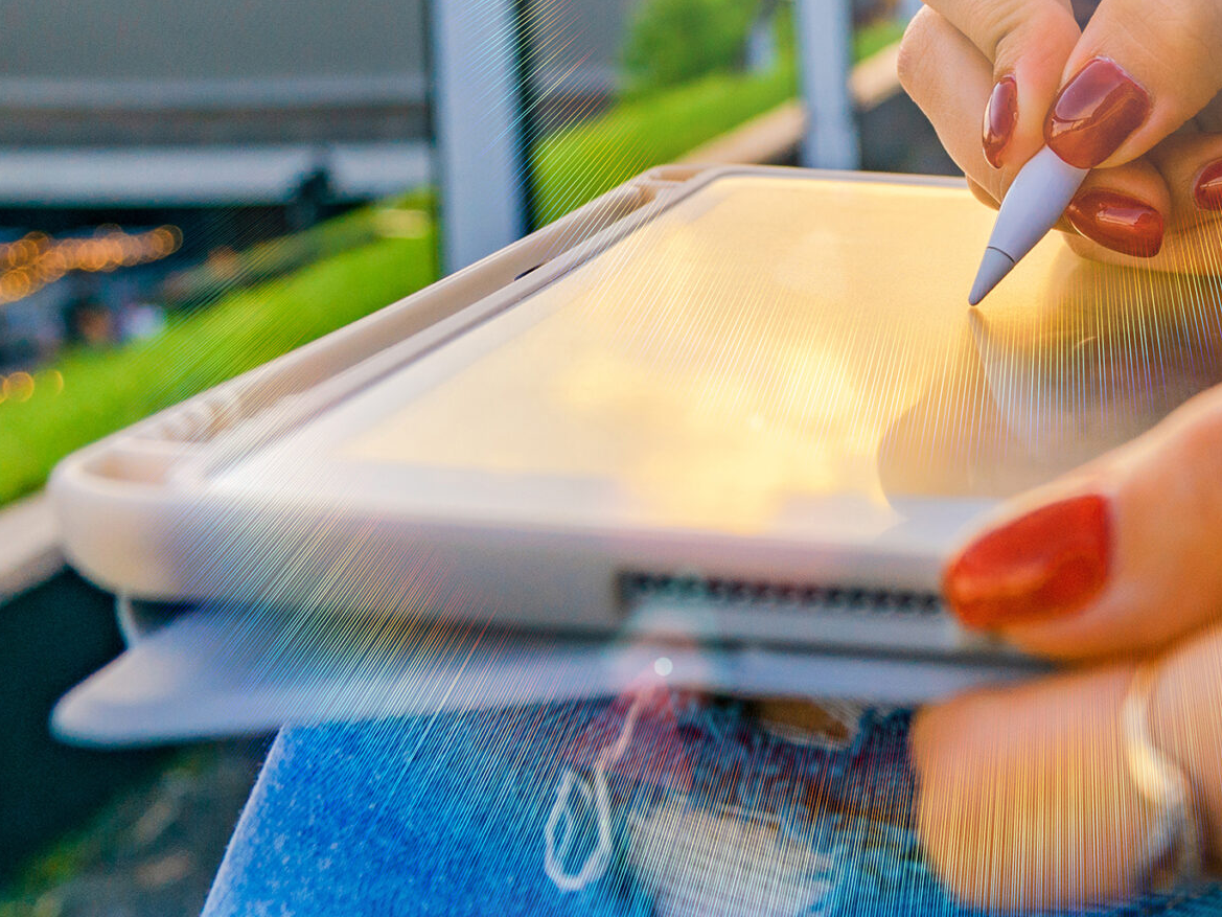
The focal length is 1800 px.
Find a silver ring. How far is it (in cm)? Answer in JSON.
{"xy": [1161, 795], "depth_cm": 17.3}
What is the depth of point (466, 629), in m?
0.194
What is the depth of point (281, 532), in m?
0.194
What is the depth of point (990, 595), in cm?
18.0
